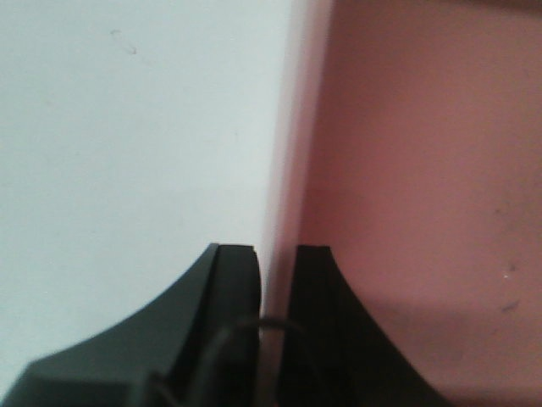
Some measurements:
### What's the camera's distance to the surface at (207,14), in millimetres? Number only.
176

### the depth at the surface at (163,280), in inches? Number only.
7.4

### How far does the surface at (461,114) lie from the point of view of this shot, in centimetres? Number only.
16.9

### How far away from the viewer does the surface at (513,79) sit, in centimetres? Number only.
16.8

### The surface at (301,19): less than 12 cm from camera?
No

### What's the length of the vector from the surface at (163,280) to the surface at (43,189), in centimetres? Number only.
6.5

